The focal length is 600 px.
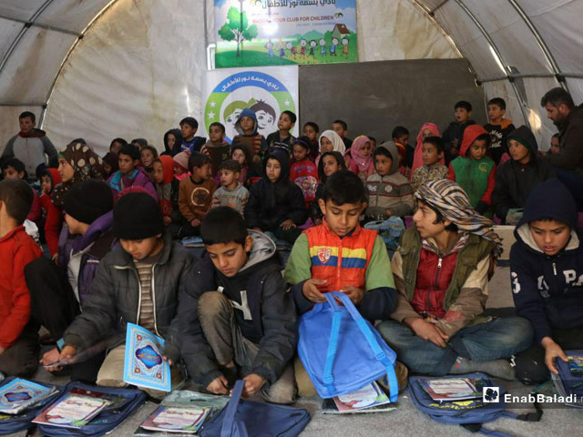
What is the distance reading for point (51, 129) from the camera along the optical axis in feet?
33.4

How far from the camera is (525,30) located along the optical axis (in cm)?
723

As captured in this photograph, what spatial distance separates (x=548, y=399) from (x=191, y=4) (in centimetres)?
914

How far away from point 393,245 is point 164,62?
691 cm

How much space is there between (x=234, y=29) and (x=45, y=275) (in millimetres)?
7951

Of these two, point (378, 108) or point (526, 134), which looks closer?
point (526, 134)

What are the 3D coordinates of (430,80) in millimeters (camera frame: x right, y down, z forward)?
(2243, -2233, 9846)

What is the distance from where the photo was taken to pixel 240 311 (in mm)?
2981

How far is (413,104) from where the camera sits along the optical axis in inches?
387

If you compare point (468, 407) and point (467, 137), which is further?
point (467, 137)

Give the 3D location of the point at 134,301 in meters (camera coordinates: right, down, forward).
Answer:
(-0.81, 0.43, 3.09)

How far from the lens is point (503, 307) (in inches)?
162

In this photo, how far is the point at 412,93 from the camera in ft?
32.3

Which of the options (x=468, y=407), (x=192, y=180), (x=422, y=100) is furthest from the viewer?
(x=422, y=100)

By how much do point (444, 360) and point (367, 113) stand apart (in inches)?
289

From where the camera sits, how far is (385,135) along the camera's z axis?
9920 mm

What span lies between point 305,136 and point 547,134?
3.06 m

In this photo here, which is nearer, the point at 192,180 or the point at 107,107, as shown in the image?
the point at 192,180

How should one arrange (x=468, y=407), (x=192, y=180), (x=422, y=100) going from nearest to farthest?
(x=468, y=407) < (x=192, y=180) < (x=422, y=100)

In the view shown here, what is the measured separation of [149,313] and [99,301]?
0.86 feet

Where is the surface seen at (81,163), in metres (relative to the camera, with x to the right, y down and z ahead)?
(-1.92, -0.50, 5.43)

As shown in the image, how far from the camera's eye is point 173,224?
6346mm

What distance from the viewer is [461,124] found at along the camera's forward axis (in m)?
8.12
